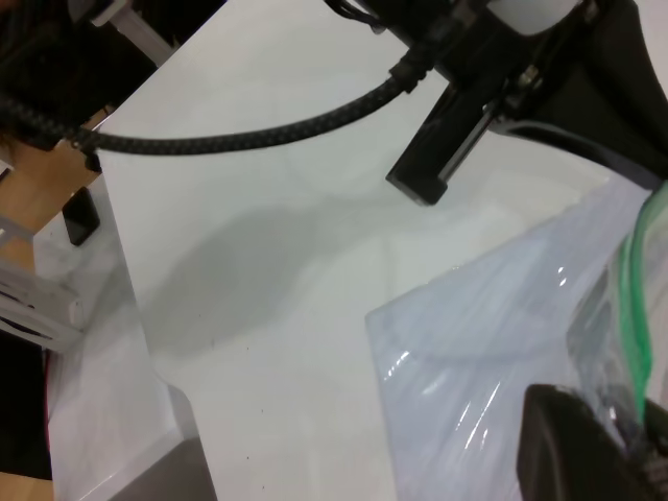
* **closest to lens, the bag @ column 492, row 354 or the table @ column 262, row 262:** The bag
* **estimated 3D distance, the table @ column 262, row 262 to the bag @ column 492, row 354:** 21.1 cm
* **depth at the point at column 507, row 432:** 34.1 cm
